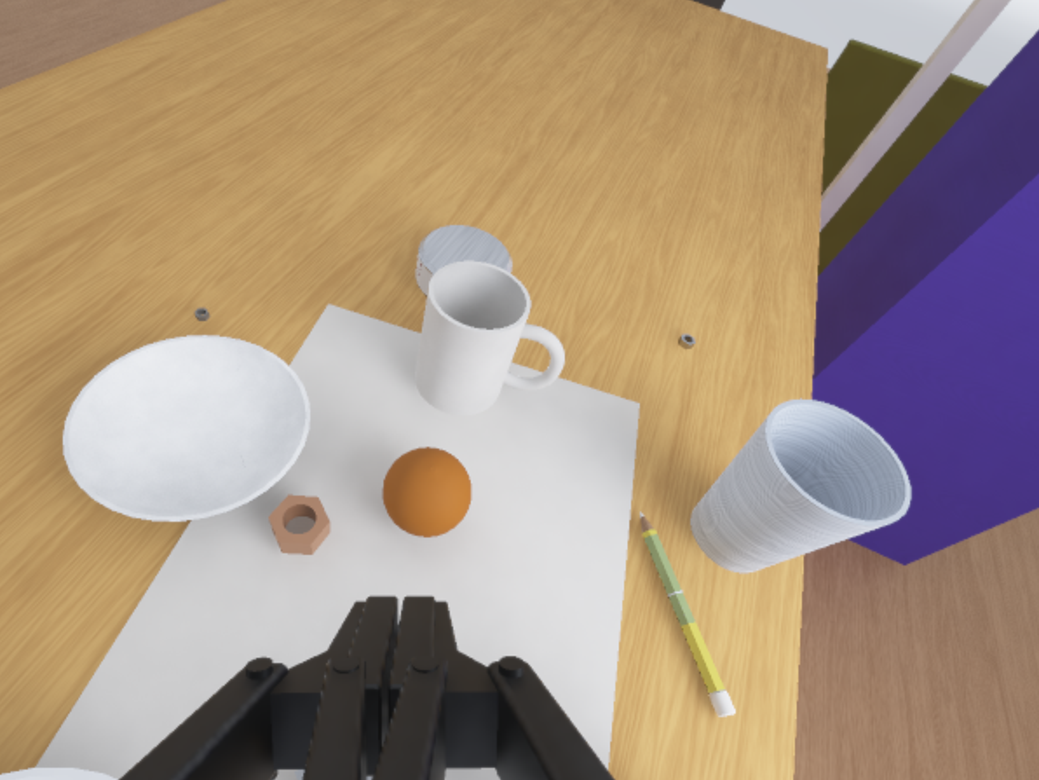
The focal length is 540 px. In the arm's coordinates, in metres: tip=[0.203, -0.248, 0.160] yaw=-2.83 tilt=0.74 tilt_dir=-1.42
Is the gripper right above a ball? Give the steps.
Ball: at (427, 492)
Going straight down, the gripper lands at: (370, 727)
Error right in the picture ≈ 0.023 m
Error up in the picture ≈ 0.116 m
Picture right, in the arm's axes = (cos(yaw), sin(yaw)) = (cos(-2.83), sin(-2.83)) = (-0.952, -0.307)
Picture up, in the arm's axes = (-sin(yaw), cos(yaw)) = (0.307, -0.952)
Move = error right * picture right + error up * picture up = 0.023 * (-0.952, -0.307) + 0.116 * (0.307, -0.952) = (0.014, -0.117) m
Goal = tip + move = (0.203, -0.248) + (0.014, -0.117) = (0.217, -0.365) m
Length of the move = sqrt(0.014^2 + (-0.117)^2) = 0.118 m
Lined up (within 0.02 m)? 0.118 >= 0.02, so no
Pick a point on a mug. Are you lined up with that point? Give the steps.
Mug: at (469, 355)
Going straight down, the gripper lands at: (370, 727)
Error right in the picture ≈ 0.048 m
Error up in the picture ≈ 0.215 m
Picture right, in the arm's axes = (cos(yaw), sin(yaw)) = (cos(-2.83), sin(-2.83)) = (-0.952, -0.307)
Picture up, in the arm's axes = (-sin(yaw), cos(yaw)) = (0.307, -0.952)
Move = error right * picture right + error up * picture up = 0.048 * (-0.952, -0.307) + 0.215 * (0.307, -0.952) = (0.020, -0.219) m
Goal = tip + move = (0.203, -0.248) + (0.020, -0.219) = (0.223, -0.467) m
Length of the move = sqrt(0.020^2 + (-0.219)^2) = 0.220 m
Lined up (within 0.02 m)? 0.220 >= 0.02, so no
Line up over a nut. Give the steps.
Nut: at (293, 512)
Going straight down, the gripper lands at: (370, 727)
Error right in the picture ≈ -0.057 m
Error up in the picture ≈ 0.120 m
Picture right, in the arm's axes = (cos(yaw), sin(yaw)) = (cos(-2.83), sin(-2.83)) = (-0.952, -0.307)
Picture up, in the arm's axes = (-sin(yaw), cos(yaw)) = (0.307, -0.952)
Move = error right * picture right + error up * picture up = -0.057 * (-0.952, -0.307) + 0.120 * (0.307, -0.952) = (0.091, -0.097) m
Goal = tip + move = (0.203, -0.248) + (0.091, -0.097) = (0.294, -0.345) m
Length of the move = sqrt(0.091^2 + (-0.097)^2) = 0.133 m
Lined up before moving (within 0.02 m)? 0.133 >= 0.02, so no
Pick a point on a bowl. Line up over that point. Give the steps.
Bowl: at (187, 428)
Going straight down, the gripper lands at: (370, 727)
Error right in the picture ≈ -0.137 m
Error up in the picture ≈ 0.180 m
Picture right, in the arm's axes = (cos(yaw), sin(yaw)) = (cos(-2.83), sin(-2.83)) = (-0.952, -0.307)
Picture up, in the arm's axes = (-sin(yaw), cos(yaw)) = (0.307, -0.952)
Move = error right * picture right + error up * picture up = -0.137 * (-0.952, -0.307) + 0.180 * (0.307, -0.952) = (0.186, -0.129) m
Goal = tip + move = (0.203, -0.248) + (0.186, -0.129) = (0.389, -0.377) m
Length of the move = sqrt(0.186^2 + (-0.129)^2) = 0.226 m
Lined up before moving (within 0.02 m)? 0.226 >= 0.02, so no
